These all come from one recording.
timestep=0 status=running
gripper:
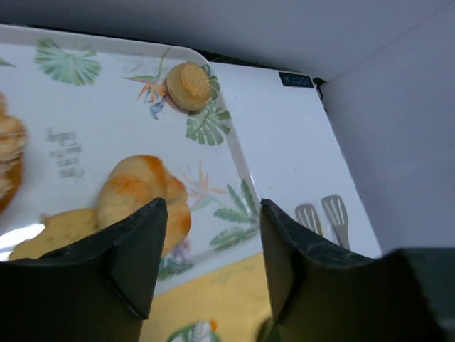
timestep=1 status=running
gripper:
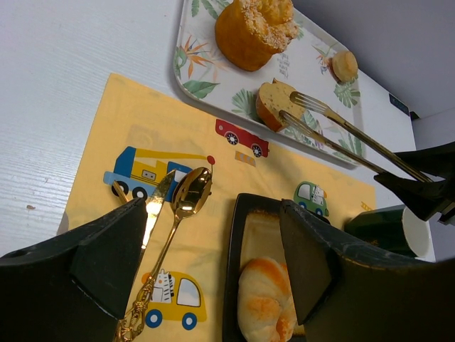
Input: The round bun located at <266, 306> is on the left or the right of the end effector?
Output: Right.
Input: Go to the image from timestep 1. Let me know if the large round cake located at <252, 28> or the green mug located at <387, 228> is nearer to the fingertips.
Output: The large round cake.
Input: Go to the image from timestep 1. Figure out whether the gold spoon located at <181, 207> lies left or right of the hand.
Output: Left.
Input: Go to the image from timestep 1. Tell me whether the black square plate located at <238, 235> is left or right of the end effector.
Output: Right.
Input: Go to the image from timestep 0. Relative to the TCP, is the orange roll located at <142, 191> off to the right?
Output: No.
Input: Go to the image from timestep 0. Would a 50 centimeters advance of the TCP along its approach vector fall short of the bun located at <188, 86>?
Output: No.
